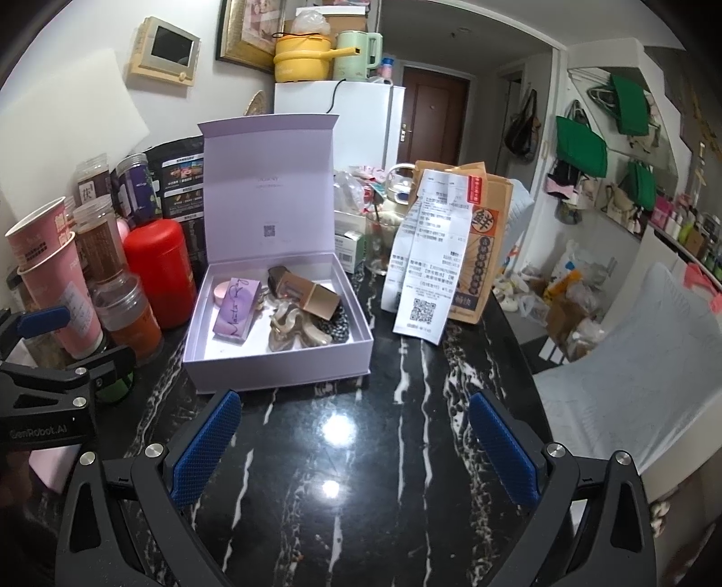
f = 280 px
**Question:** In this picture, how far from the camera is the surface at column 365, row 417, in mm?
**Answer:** 295

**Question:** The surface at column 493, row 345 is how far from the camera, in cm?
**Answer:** 40.2

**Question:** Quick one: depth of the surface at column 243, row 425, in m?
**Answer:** 0.270

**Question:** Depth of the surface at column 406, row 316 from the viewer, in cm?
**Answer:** 39.9

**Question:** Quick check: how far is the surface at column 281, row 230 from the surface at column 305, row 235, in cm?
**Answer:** 4.1

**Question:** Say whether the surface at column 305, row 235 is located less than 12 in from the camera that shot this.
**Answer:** no

